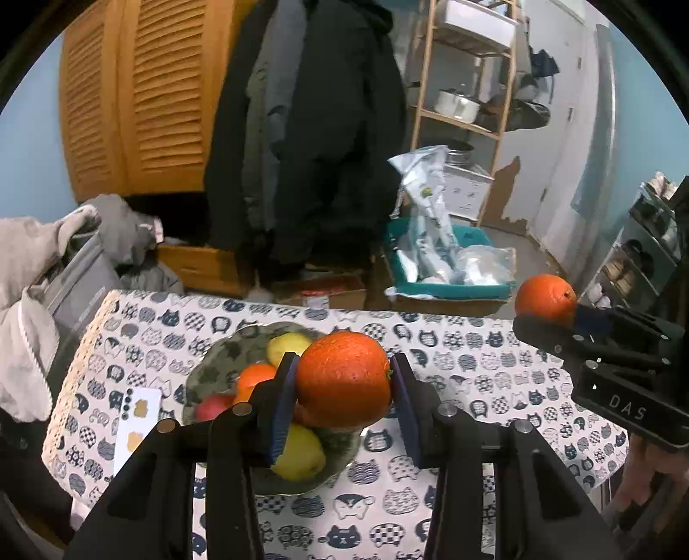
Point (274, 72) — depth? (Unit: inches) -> 15.4 inches
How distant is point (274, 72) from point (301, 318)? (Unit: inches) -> 19.6 inches
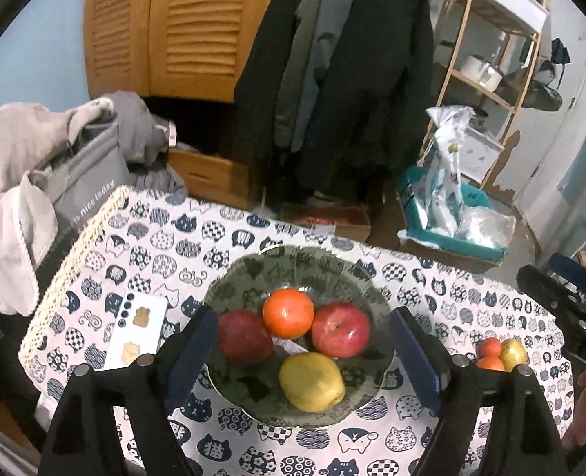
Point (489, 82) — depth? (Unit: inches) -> 19.4 inches
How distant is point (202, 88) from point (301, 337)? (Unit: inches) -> 26.9 inches
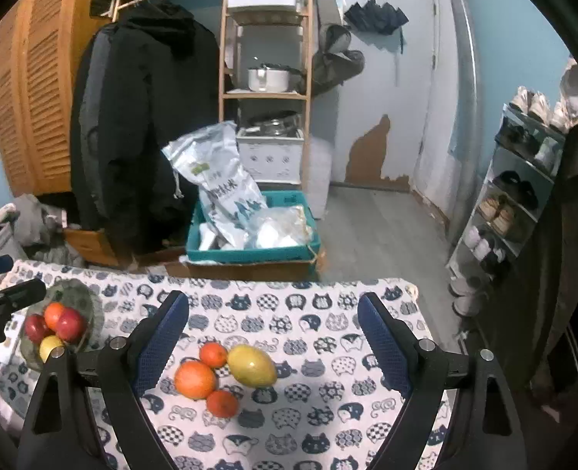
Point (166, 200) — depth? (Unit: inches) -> 26.3 inches
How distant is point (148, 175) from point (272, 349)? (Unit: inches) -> 23.8 inches
